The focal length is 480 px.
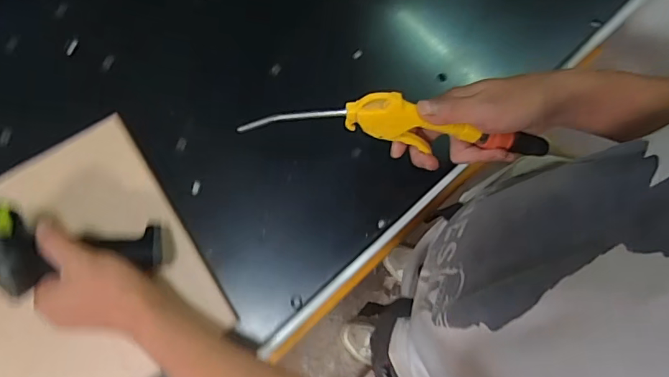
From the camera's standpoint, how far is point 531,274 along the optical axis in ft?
1.09

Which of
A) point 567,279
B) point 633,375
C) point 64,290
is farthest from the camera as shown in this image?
point 64,290

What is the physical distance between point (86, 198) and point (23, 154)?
0.19 m

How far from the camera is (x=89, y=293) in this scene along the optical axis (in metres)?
0.42

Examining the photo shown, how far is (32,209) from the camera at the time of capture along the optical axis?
49.0cm

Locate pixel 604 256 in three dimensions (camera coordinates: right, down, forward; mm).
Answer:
(156, 39, 278)

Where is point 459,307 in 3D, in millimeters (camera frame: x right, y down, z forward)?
(109, 103, 418)

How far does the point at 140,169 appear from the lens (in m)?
0.52

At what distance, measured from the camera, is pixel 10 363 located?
475 mm

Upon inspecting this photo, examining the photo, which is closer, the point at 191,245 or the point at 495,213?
the point at 495,213

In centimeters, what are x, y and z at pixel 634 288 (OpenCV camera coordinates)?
(15.1, 5.0, 24.3)

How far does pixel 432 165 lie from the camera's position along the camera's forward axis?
476 millimetres

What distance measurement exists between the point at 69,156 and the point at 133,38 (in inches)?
11.15

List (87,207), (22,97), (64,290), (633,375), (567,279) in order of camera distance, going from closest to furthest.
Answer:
(633,375), (567,279), (64,290), (87,207), (22,97)

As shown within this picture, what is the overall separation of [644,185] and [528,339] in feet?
0.39

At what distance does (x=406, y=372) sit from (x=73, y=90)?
1.859ft

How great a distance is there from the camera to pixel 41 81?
0.63m

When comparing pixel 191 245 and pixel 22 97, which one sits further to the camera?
pixel 22 97

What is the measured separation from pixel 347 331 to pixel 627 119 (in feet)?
3.56

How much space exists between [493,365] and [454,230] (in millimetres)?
174

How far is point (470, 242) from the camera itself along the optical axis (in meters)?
0.45

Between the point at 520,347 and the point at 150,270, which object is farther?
the point at 150,270

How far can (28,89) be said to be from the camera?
62.0 centimetres
